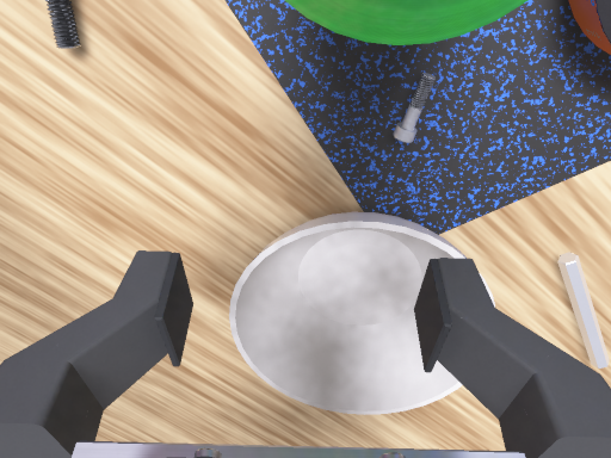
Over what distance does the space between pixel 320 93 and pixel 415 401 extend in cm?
16.4

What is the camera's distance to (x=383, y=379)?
0.866ft

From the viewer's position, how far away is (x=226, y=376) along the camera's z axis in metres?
0.321

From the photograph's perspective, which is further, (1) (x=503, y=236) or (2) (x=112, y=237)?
(2) (x=112, y=237)

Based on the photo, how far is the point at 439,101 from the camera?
0.204 metres

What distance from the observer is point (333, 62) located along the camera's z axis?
19.9 cm

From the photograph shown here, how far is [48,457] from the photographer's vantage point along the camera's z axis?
0.105 metres

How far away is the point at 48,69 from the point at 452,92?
0.592 ft

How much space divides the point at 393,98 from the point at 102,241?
177mm

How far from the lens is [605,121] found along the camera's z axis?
0.201 m

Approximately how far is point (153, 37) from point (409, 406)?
21.8 centimetres

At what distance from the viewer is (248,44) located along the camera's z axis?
0.657 ft

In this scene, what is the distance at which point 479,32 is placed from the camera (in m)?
0.187

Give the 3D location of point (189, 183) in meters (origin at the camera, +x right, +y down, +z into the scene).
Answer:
(-0.059, -0.023, 0.240)

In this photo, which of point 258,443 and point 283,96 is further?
point 258,443

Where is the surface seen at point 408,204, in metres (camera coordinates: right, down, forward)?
(0.051, -0.012, 0.233)

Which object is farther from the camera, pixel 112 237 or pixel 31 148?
pixel 112 237
